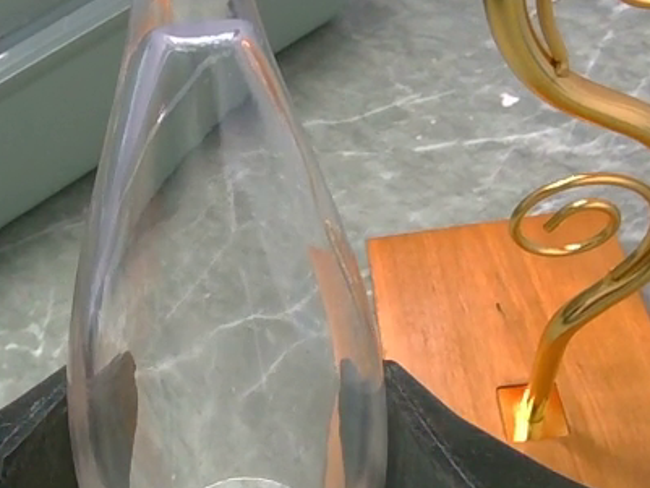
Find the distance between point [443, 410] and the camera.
11.2 cm
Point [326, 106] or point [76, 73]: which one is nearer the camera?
point [76, 73]
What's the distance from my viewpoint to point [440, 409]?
11.1 cm
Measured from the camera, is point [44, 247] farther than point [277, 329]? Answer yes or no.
yes
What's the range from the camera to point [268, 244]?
10.4 cm
